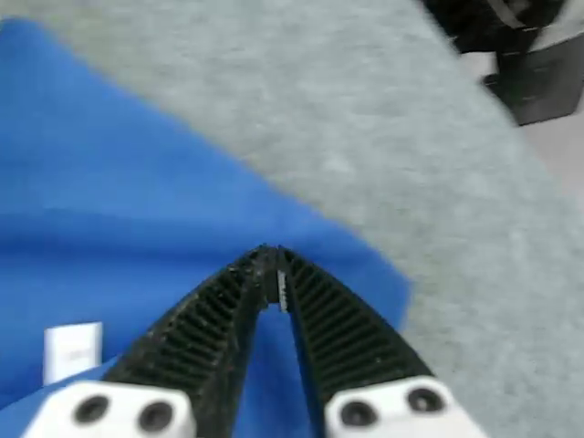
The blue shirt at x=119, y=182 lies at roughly 16cm from the camera.
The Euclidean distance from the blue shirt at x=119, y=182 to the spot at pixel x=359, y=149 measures 12cm.
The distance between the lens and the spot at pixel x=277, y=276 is 13cm.
